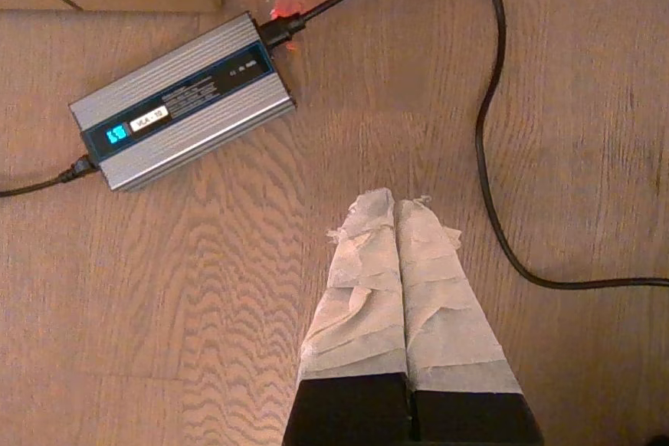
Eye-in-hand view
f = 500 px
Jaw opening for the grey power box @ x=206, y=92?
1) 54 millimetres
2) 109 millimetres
2)
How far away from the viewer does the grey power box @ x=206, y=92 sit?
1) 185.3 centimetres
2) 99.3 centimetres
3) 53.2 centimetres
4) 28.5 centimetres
3)
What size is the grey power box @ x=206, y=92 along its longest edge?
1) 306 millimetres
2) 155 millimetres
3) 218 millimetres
3)
